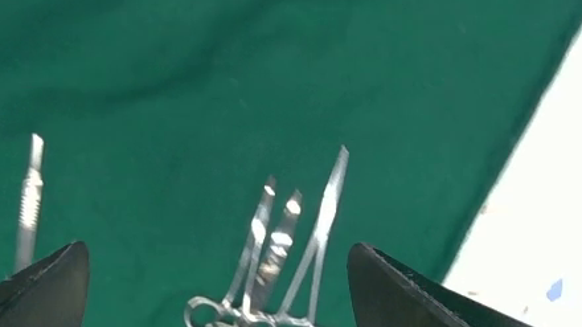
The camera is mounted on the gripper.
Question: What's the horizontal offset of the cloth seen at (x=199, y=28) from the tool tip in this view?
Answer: 1.3 cm left

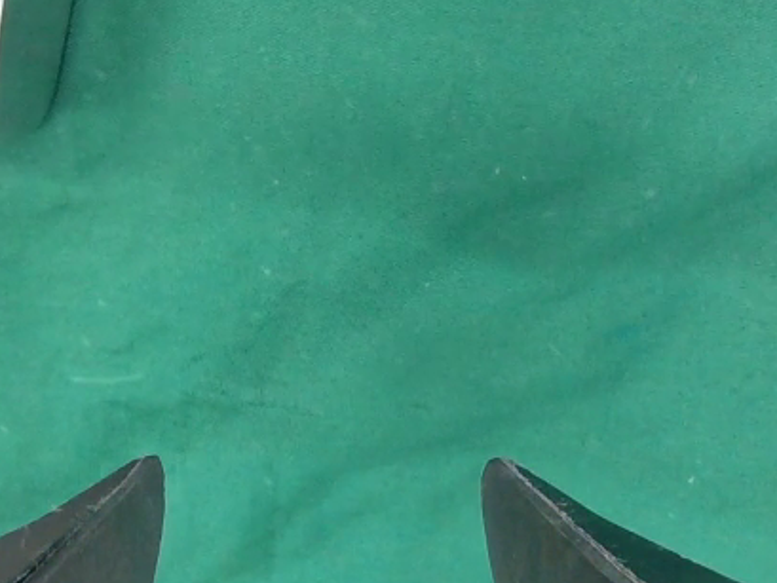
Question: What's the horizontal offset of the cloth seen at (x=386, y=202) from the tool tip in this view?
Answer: 1.7 cm right

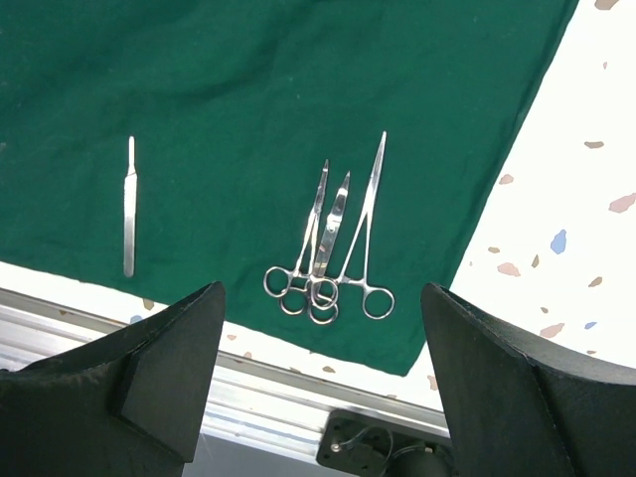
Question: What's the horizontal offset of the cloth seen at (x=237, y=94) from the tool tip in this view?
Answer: 6.6 cm left

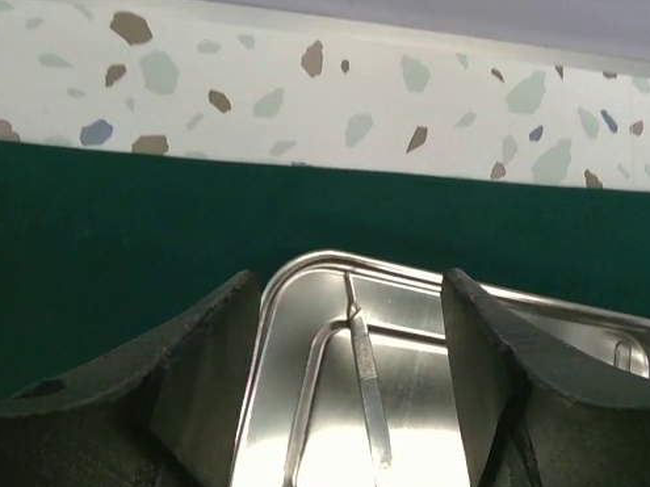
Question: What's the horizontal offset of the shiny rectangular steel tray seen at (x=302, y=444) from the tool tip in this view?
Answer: 3.0 cm left

